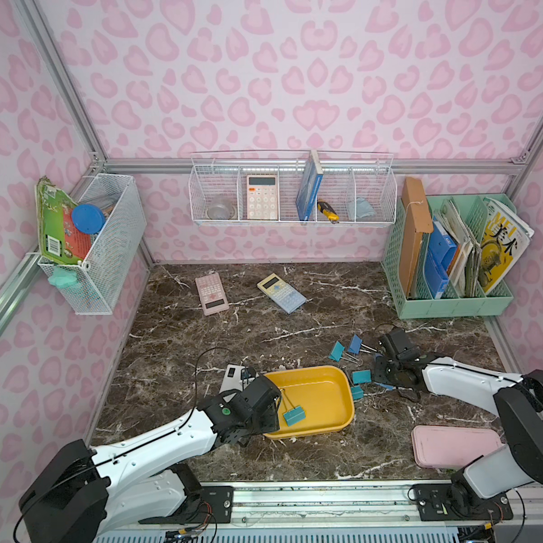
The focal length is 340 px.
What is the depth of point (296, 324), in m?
1.062
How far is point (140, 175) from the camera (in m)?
1.015
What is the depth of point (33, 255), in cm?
69.9
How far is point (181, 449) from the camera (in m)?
0.520
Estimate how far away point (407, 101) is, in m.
0.869
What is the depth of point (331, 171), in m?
0.968
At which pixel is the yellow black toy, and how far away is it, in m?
(324, 207), 0.976 m
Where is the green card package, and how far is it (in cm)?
(59, 241), 70.7 cm
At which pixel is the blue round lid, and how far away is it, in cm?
(89, 219), 76.4 cm
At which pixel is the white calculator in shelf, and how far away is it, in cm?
(261, 191), 95.5 cm
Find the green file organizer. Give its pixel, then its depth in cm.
(449, 255), 97.9 cm
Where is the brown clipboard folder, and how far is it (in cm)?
(417, 221), 85.1 cm
